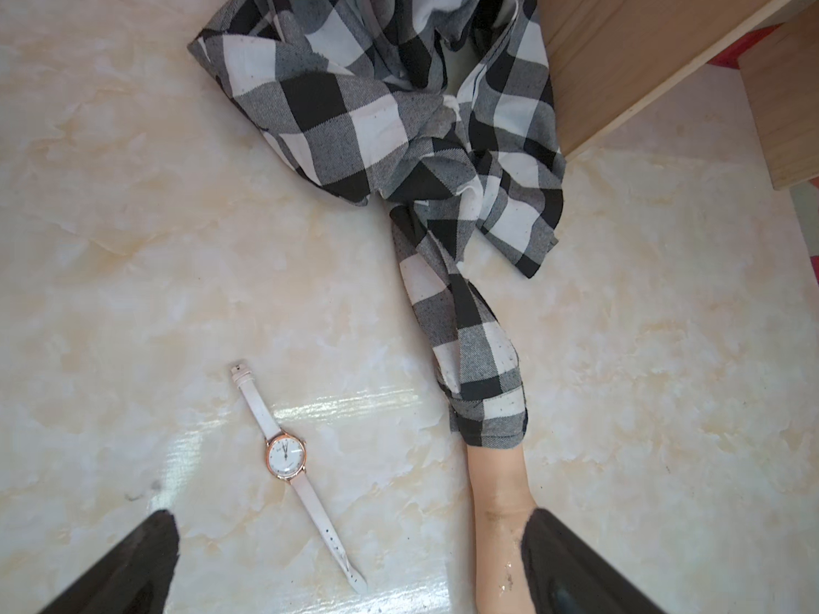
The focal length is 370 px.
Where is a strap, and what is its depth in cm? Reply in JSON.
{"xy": [300, 481], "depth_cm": 27.5}
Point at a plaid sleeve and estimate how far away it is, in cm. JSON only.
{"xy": [329, 68], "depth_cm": 27.0}
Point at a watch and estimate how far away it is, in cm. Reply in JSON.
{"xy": [285, 449], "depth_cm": 27.6}
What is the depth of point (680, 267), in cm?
41.9
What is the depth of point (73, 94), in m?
0.280
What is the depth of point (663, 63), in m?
0.280
